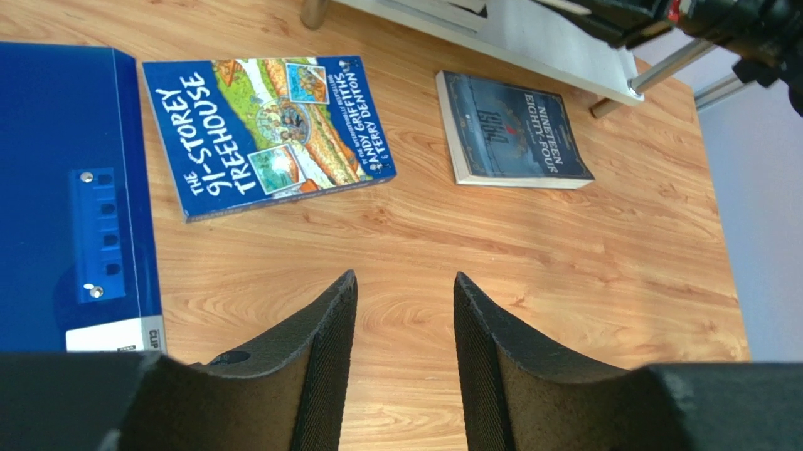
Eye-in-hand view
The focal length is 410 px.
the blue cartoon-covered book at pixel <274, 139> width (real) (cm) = 13.4
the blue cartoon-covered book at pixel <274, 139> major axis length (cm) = 19.6
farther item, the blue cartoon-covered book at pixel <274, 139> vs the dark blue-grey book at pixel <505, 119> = dark blue-grey book
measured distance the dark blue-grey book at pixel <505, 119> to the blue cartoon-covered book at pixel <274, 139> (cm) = 29.7
